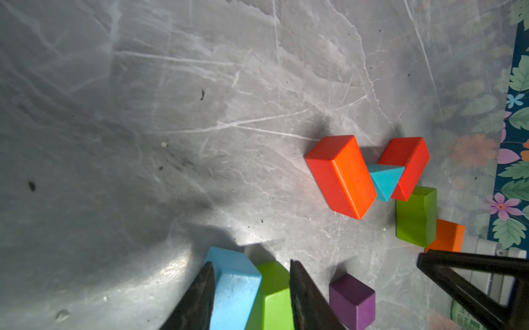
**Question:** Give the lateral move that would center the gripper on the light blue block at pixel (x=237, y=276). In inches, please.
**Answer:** left 0.4 in

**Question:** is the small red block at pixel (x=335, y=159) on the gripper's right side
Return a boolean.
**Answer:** true

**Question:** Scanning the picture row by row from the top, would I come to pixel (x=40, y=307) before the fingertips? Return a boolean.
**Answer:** false

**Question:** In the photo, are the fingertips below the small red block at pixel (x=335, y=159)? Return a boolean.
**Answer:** true

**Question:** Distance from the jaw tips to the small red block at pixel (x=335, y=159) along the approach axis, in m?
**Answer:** approximately 0.058 m

